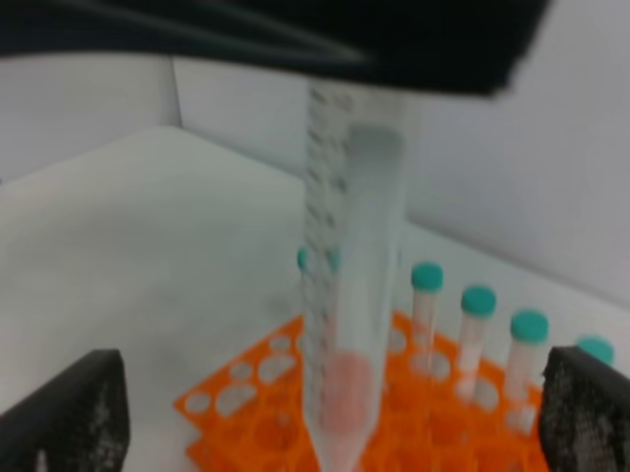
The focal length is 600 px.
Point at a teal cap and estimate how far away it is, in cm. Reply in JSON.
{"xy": [530, 324], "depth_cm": 37.6}
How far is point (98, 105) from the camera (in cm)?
80.6
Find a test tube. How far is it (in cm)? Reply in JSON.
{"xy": [477, 299], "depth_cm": 39.2}
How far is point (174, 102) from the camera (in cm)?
89.6
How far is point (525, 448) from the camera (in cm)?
36.0
